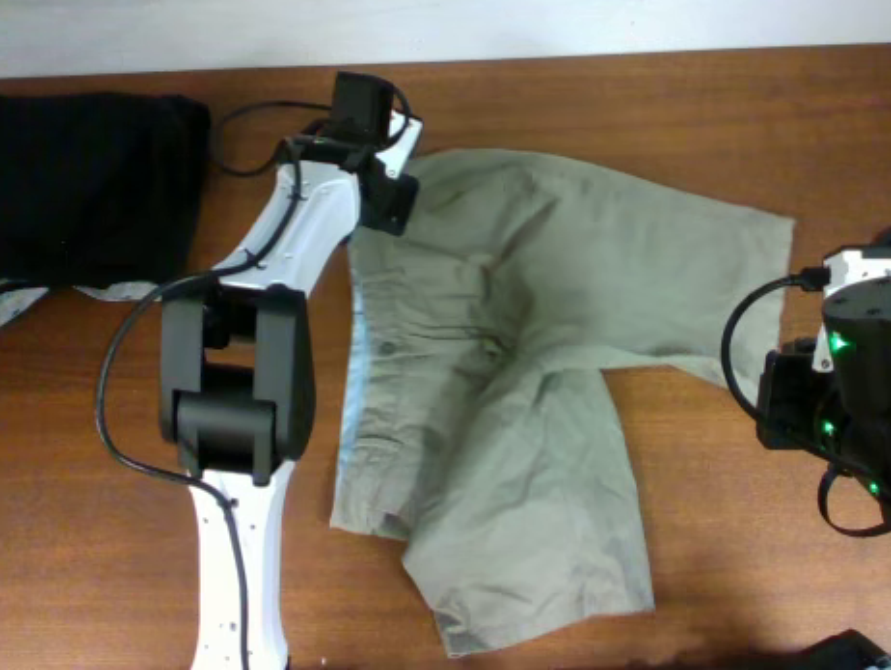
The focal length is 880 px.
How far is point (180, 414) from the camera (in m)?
0.596
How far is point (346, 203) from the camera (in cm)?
72.5
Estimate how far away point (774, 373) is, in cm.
55.3
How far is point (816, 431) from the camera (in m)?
0.541
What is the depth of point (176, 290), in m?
0.581
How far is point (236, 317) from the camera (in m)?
0.612
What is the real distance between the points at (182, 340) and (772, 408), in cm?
38.7
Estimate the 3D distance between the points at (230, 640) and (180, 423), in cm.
17.7
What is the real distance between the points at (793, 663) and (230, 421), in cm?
48.1
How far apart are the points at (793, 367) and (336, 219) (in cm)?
37.2
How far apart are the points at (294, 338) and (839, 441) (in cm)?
34.4
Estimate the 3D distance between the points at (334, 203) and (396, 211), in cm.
22.9
